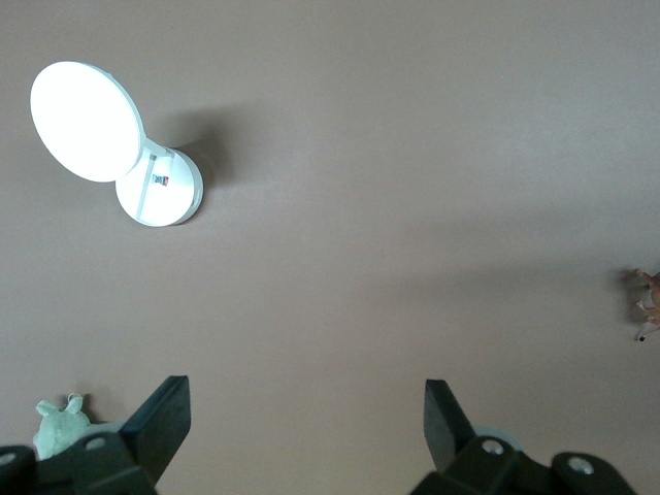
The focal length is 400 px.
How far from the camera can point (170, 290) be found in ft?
2.066

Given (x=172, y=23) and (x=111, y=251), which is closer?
(x=172, y=23)

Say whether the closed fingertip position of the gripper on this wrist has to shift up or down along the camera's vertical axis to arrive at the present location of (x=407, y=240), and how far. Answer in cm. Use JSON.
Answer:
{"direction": "up", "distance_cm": 7.9}

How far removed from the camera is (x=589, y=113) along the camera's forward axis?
1.879ft

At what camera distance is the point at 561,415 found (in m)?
0.631

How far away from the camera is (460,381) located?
24.83 inches

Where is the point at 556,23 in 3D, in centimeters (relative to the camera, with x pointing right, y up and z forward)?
(31.5, 32.3, 55.9)

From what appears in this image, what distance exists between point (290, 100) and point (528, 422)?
624mm

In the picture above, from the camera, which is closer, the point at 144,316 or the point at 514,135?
the point at 514,135

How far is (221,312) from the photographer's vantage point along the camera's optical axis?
63.1cm

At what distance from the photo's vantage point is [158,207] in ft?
1.914

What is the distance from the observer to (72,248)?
0.627 m

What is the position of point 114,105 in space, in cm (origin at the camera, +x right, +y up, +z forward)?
(-20.8, 13.9, 37.8)

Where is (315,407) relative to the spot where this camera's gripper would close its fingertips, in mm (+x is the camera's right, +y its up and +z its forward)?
(-19, -190, 481)

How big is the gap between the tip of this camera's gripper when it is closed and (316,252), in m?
0.453

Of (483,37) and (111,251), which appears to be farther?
(111,251)

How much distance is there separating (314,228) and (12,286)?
1.628 feet

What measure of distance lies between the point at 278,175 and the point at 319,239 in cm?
11.3

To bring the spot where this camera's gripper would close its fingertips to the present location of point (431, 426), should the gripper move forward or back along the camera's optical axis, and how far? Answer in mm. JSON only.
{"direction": "back", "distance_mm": 23}

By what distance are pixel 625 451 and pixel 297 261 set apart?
0.605 metres

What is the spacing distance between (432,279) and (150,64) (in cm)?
53.2

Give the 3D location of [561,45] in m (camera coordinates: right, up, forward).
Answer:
(0.324, 0.293, 0.563)

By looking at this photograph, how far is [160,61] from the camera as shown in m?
0.587

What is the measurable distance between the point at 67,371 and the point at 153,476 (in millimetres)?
661

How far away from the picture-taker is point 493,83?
573mm
